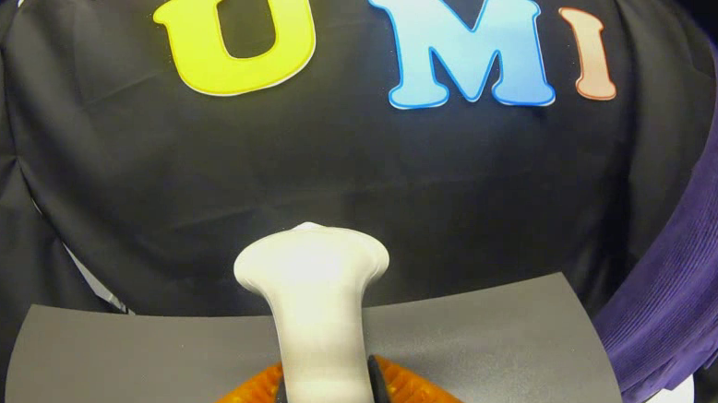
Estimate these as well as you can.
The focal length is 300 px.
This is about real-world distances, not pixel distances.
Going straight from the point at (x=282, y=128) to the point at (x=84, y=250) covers 575 millimeters.
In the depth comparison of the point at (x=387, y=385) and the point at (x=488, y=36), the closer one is the point at (x=387, y=385).
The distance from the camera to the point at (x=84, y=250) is 486 millimeters.
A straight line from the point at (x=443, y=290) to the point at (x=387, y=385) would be 740 millimeters long.
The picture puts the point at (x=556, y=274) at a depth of 188 millimeters.
